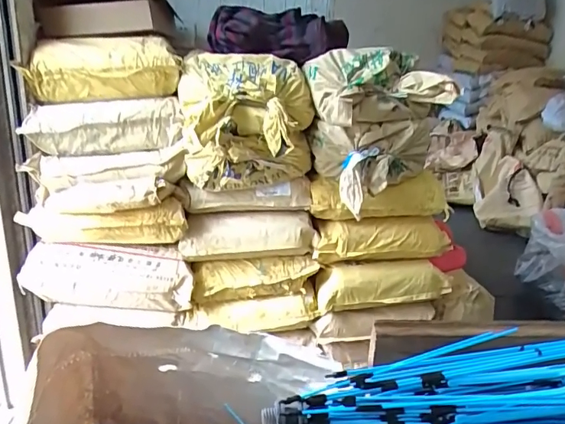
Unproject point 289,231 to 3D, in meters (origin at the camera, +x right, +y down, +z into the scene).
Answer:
(0.022, 0.059, 1.369)

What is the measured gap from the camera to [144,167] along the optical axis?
124.7cm

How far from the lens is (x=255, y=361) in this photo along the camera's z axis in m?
0.695

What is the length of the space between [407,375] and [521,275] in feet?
6.707

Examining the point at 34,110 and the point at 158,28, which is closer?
the point at 34,110

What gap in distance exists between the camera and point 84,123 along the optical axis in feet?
4.063

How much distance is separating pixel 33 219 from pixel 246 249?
58.3 cm

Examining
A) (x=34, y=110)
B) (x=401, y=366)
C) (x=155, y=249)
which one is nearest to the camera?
(x=401, y=366)

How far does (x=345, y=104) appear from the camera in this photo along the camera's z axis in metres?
1.210

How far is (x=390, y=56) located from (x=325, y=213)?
19.16 inches

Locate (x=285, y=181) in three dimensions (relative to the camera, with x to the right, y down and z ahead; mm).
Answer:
(10, -90, 1319)

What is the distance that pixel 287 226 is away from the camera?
137.2cm

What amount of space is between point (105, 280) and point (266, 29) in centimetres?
85.8

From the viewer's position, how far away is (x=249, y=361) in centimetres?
70.0

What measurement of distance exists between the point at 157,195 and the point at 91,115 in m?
0.270

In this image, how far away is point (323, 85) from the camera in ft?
4.215

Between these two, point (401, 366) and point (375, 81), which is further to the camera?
point (375, 81)

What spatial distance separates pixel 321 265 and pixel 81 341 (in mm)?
863

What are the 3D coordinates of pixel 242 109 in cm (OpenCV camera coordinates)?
(-10.6, -27.7, 123.3)

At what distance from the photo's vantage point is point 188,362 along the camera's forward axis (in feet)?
2.306

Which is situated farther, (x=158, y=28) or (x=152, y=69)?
(x=158, y=28)

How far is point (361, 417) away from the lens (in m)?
0.366

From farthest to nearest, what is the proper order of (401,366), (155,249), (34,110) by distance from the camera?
(155,249) → (34,110) → (401,366)
